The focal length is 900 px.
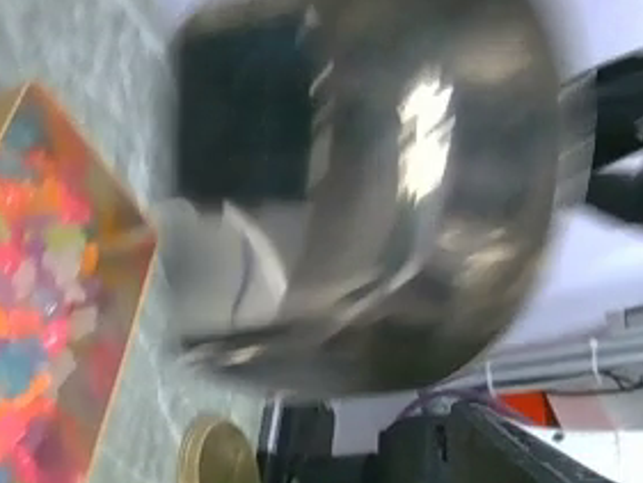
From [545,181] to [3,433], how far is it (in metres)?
0.263

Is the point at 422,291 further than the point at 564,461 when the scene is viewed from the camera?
Yes

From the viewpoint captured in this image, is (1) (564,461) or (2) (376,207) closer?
(1) (564,461)

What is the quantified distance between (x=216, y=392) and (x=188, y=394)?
0.034 metres

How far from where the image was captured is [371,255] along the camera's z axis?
0.693ft

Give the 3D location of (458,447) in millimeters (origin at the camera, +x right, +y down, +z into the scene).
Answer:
(21, 32, 141)

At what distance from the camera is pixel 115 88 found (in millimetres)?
562

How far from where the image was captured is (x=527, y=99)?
0.233m

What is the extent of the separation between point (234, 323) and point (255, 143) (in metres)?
0.042

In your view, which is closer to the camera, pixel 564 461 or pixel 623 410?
pixel 564 461

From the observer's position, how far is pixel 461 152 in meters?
0.221

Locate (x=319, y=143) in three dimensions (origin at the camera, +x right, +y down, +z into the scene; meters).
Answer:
(-0.001, -0.021, 0.200)

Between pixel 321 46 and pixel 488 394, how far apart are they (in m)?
0.807

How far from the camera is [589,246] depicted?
0.870 meters

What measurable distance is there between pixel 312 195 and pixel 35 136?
28.0cm

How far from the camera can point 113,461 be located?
18.77 inches

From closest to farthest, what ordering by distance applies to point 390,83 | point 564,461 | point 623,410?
1. point 564,461
2. point 390,83
3. point 623,410

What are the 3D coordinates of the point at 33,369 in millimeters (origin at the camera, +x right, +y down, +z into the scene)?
(-136, 60, 407)

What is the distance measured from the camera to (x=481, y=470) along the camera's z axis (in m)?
0.130

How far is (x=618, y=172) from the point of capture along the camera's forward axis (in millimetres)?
310

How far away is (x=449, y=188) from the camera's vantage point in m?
0.220

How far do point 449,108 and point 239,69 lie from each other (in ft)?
0.171

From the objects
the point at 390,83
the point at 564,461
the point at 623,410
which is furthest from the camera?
the point at 623,410
